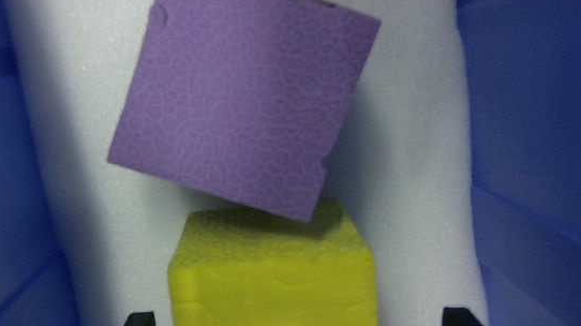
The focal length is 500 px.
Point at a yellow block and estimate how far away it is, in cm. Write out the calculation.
Location: (276, 319)
Edge pixels: (171, 308), (376, 301)
Apparent size = √((376 − 171)² + (308 − 301)²) = 205 px
Actual size ≈ 6.2 cm
Distance from the camera = focal length × actual size / apparent size = 500 × 6.2 / 205 = 15.1 cm
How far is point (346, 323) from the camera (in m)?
0.15
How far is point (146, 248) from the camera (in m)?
0.21
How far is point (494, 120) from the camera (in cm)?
18.2
